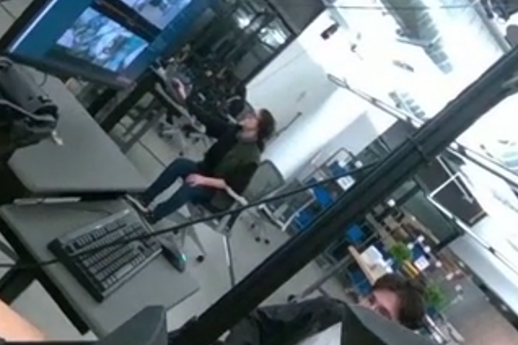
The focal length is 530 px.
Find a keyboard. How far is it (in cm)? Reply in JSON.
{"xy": [111, 249], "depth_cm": 119.9}
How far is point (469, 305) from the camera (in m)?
5.009
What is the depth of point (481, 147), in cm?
441.3
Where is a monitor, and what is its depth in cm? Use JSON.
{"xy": [118, 8], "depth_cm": 114.9}
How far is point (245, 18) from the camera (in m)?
5.010
